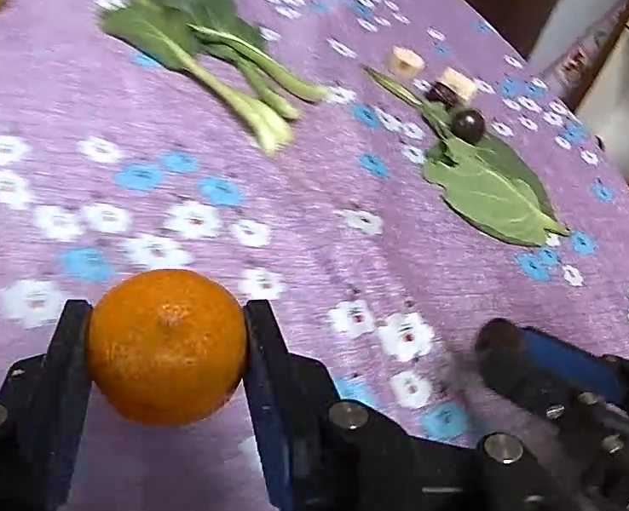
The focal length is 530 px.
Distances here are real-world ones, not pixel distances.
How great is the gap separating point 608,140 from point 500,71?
1.101m

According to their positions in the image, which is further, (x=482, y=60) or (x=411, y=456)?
(x=482, y=60)

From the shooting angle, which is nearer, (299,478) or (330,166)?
(299,478)

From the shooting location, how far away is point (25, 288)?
18.9cm

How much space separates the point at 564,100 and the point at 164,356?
5.189ft

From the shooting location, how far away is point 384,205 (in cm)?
30.0

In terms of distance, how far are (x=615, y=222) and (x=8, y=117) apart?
48.2 centimetres

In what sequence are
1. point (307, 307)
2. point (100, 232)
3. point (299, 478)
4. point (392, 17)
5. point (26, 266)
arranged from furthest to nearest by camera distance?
point (392, 17), point (307, 307), point (100, 232), point (26, 266), point (299, 478)

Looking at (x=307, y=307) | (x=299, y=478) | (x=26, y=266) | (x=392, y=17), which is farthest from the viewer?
(x=392, y=17)

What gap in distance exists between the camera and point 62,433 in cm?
7.5

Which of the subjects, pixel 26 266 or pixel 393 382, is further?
pixel 393 382

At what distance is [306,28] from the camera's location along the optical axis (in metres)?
0.427

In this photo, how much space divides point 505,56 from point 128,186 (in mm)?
501

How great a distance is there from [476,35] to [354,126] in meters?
0.356

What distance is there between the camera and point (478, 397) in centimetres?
24.9

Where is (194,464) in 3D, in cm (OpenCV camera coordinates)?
(-3.9, 7.7, 17.7)

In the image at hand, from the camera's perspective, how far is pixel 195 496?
0.558 feet

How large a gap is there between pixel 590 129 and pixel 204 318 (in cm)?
158.6

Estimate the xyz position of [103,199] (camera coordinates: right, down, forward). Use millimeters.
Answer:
(-100, -26, 234)

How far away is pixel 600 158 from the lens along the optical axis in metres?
0.484

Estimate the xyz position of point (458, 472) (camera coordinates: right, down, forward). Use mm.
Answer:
(25, 36, 79)

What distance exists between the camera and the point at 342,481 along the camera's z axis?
0.249 feet

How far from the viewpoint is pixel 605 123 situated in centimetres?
136.2
